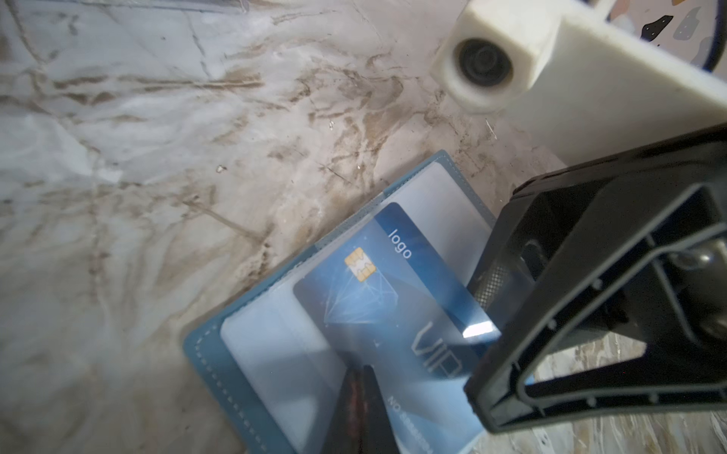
Measured in 3D, the distance from the blue credit card seen at column 393, row 298 to the surface at column 205, row 206 is 84 millimeters.
The range from the camera to the surface at column 205, row 206 is 105 millimeters.
The blue credit card seen at column 393, row 298 appears at a camera distance of 101 millimeters.
Comparing the card holder seen at column 212, row 361 and the surface at column 320, row 41, the more distant object is the surface at column 320, row 41.
Seen from the camera, the surface at column 153, row 384 lies at a depth of 81 millimeters.
distance from the card holder seen at column 212, row 361 to the surface at column 222, row 261 is roughly 34 millimeters
Between the surface at column 508, row 15 and the surface at column 222, row 261, the nearer to the camera turns out to be the surface at column 508, row 15.
